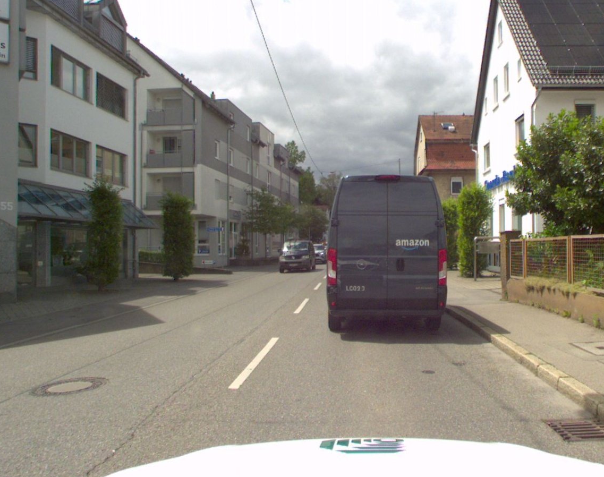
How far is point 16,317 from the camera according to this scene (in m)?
12.1

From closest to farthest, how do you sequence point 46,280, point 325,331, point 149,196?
point 325,331, point 46,280, point 149,196

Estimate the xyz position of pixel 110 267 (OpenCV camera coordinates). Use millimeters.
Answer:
(-6329, 976, 18154)

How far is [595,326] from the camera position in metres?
7.71

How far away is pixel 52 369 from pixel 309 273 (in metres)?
21.8

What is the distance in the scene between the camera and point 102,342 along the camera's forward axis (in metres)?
8.92

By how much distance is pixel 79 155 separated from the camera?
23.6 meters

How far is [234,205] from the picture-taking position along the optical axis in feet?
139

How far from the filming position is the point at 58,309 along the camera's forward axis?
1350cm

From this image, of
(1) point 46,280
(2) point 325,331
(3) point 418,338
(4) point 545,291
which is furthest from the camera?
(1) point 46,280

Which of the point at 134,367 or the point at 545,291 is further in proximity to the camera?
the point at 545,291

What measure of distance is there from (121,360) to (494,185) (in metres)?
20.8

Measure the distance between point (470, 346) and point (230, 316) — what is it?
18.7 ft

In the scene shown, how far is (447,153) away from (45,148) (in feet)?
111

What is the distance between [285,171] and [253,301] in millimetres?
46802

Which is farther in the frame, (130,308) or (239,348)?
(130,308)

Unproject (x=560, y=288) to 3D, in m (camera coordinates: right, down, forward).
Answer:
(4.81, 0.92, 9.09)

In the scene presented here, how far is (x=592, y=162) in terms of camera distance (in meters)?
8.89

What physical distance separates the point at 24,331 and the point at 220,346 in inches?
188

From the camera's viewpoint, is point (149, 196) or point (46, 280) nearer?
point (46, 280)

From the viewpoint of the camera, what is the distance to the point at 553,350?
6.50m

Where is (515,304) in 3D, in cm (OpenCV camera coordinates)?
(486, 148, 1120)

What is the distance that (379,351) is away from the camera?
24.0 ft
